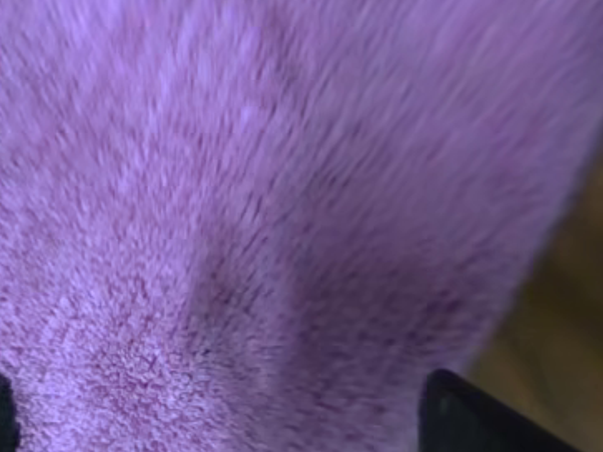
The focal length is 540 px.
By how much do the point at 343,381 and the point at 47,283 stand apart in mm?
88

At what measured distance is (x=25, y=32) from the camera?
0.139m

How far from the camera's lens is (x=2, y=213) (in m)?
0.145

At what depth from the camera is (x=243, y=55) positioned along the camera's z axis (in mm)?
142

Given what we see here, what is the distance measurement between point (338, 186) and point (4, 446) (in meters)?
0.098

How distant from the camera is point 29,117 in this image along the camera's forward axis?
5.59 inches

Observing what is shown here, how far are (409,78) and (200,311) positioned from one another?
0.083 m

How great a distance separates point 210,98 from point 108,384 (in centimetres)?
8.7

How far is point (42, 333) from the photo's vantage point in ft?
0.489

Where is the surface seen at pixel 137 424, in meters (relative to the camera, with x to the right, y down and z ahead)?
(-0.048, 0.058, 0.153)

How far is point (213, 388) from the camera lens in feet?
0.499

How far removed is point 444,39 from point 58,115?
105 mm

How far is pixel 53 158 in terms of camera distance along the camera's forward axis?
144 mm

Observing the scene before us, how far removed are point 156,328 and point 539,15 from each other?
0.128 m

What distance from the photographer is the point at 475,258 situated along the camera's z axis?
15.0cm

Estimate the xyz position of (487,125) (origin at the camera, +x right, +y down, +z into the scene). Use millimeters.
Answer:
(46, -26, 146)

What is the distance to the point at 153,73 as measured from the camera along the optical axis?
0.142 metres

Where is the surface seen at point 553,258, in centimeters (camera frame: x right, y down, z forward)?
(6.3, 0.8, 15.0)
